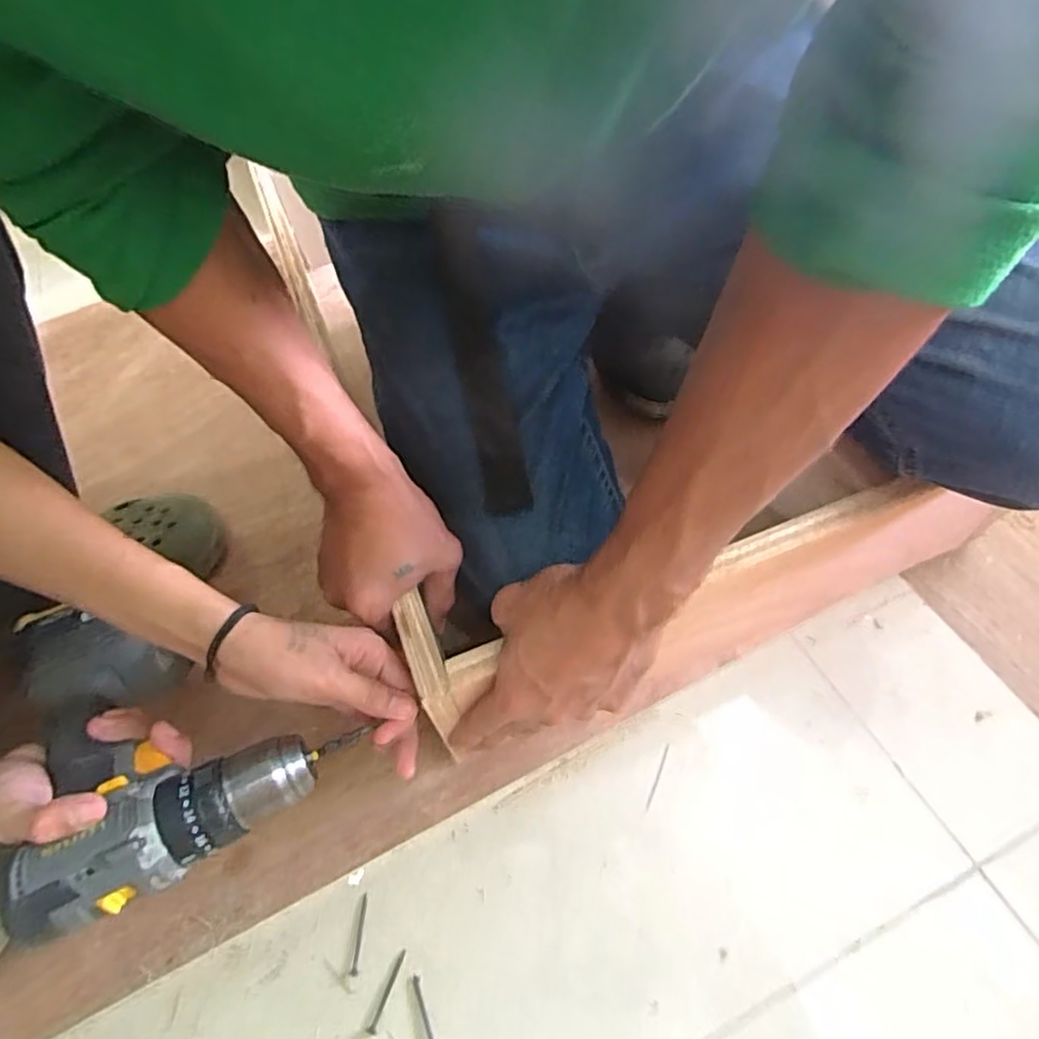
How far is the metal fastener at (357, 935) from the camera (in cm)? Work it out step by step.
Opposite edges: (364, 893), (352, 978)
Real span ≈ 6.1 cm
Span in the image = √((364 − 352)² + (978 − 893)²) = 86 px
Focal length ≈ 640 px
Distance from the camera = focal length × real span ÷ span in the image = 640 × 6.1 ÷ 86 = 45.4 cm
